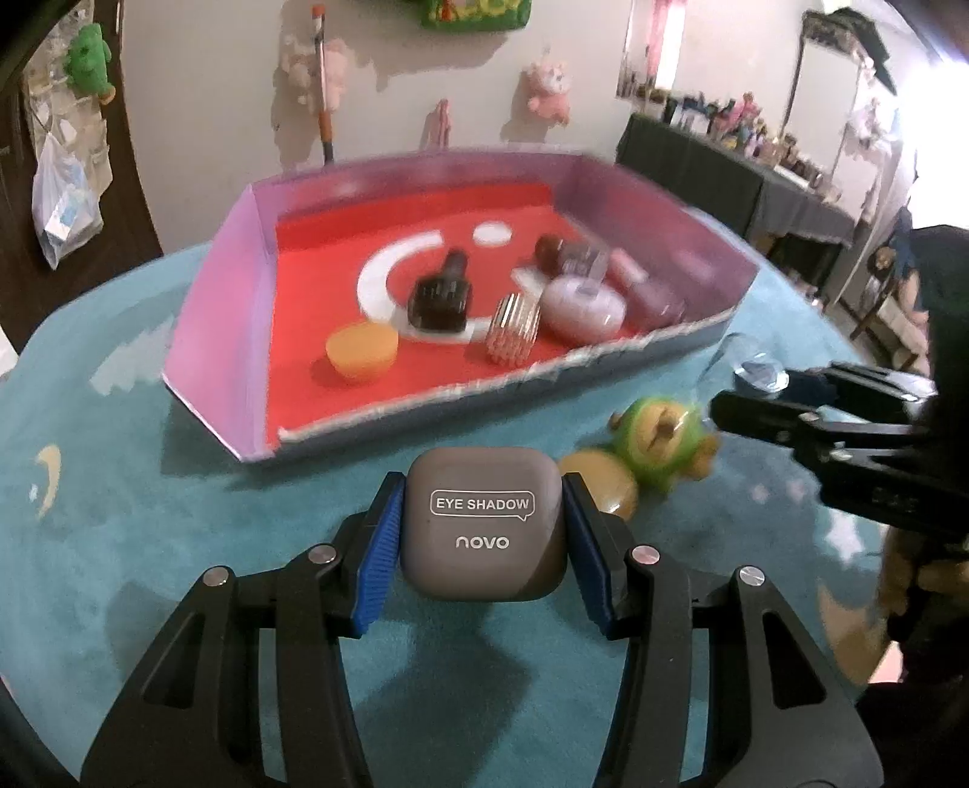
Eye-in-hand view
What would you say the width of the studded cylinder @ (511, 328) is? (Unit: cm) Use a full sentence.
In reality, the studded cylinder @ (511, 328) is 2.4 cm wide.
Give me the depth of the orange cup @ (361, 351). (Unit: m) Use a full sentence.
The camera sees the orange cup @ (361, 351) at a depth of 0.173 m.
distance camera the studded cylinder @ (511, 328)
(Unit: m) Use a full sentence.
From the viewpoint of this photo, the studded cylinder @ (511, 328) is 0.182 m away.
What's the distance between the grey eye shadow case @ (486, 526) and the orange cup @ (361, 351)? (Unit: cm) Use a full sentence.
In the real scene, the grey eye shadow case @ (486, 526) and the orange cup @ (361, 351) are separated by 11.0 cm, point to point.
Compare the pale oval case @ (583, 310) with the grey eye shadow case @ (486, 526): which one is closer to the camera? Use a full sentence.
Comparing the pale oval case @ (583, 310) with the grey eye shadow case @ (486, 526), the nearer to the camera is the grey eye shadow case.
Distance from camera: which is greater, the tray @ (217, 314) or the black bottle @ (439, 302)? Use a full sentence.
Looking at the tray @ (217, 314) and the black bottle @ (439, 302), the one further back is the black bottle.
